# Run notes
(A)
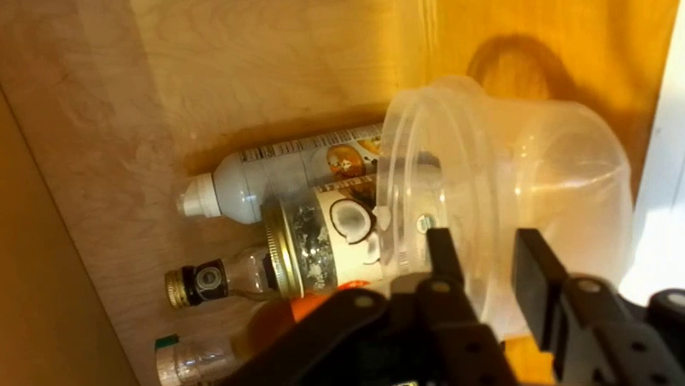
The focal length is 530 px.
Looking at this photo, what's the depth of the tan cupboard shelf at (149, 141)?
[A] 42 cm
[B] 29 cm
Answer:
A
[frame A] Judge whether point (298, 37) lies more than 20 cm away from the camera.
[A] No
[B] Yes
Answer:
B
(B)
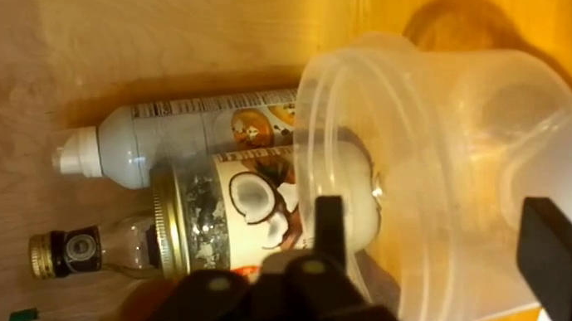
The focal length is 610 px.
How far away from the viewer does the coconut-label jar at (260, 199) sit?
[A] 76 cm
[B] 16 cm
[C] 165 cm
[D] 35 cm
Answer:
D
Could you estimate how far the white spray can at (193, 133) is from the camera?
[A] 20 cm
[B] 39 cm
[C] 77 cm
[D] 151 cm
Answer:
B
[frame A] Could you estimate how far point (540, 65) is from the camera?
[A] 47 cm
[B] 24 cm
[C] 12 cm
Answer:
B
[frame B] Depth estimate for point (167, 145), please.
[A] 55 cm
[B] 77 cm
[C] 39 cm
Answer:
C
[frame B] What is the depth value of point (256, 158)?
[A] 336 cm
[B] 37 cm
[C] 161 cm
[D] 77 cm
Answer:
B
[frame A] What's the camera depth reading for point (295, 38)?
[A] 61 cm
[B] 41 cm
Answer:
B
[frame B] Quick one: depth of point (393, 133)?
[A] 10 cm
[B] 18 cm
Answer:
B
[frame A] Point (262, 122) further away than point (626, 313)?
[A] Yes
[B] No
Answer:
A
